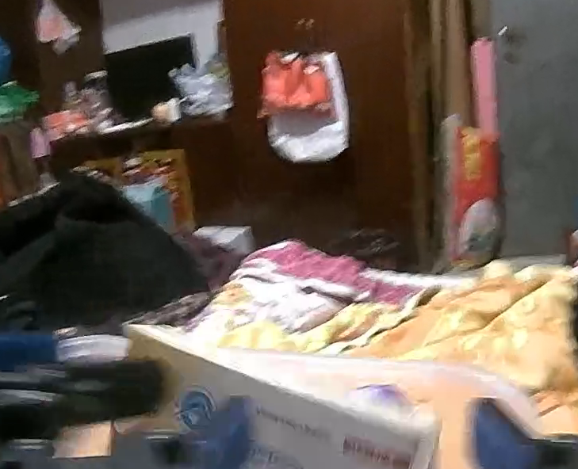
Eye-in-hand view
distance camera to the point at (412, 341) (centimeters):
107
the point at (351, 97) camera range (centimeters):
236
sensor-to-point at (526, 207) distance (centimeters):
249
